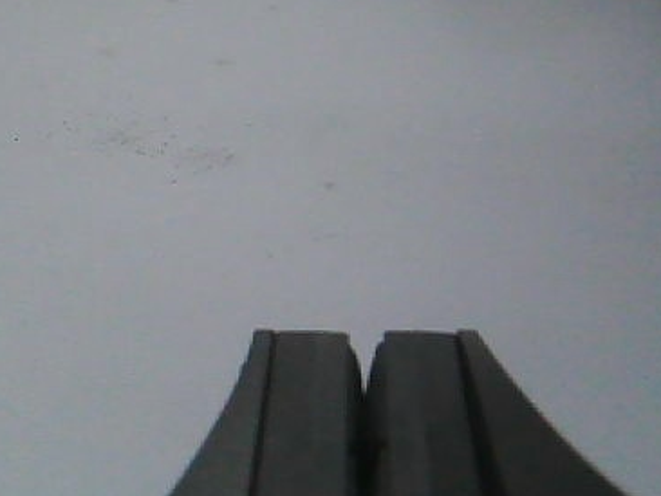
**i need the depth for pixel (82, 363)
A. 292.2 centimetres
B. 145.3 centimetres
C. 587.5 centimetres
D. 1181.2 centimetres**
B

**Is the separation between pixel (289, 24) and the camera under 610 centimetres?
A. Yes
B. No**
A

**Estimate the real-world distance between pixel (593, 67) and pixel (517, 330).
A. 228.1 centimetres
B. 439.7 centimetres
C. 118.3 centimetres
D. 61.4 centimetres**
C

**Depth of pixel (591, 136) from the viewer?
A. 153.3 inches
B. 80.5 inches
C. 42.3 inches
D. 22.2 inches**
B

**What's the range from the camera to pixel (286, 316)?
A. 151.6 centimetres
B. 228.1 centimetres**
A

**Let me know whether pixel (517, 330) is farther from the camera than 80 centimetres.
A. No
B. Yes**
B

